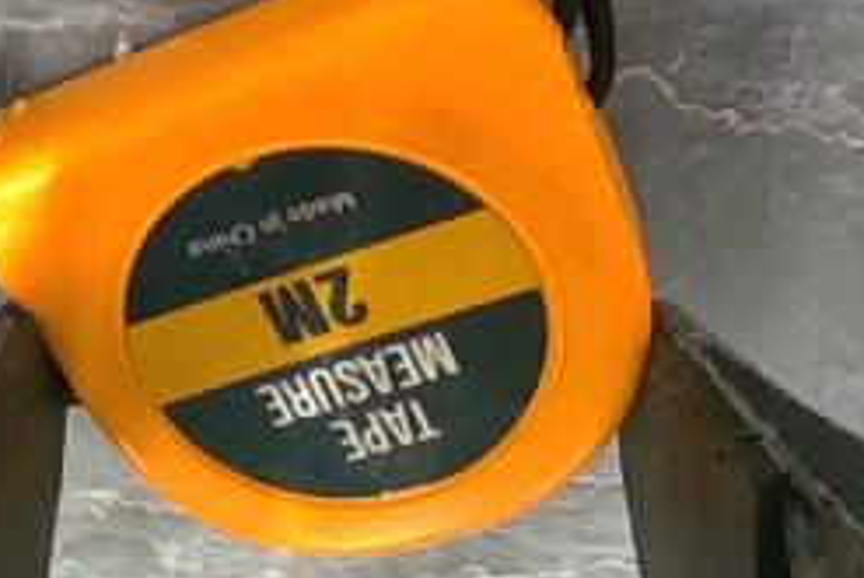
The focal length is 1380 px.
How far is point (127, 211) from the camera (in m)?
0.127
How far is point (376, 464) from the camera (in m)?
0.134
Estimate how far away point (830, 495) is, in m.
0.091
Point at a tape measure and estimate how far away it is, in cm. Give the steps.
Position in the image: (320, 243)
Edge pixels: (58, 359), (623, 184)
Span in pixels = √((623 − 58)² + (359 − 184)²) = 591 px
Physical span ≈ 5.6 cm
Depth = focal length × physical span / span in pixels = 1380 × 5.6 / 591 = 13.1 cm
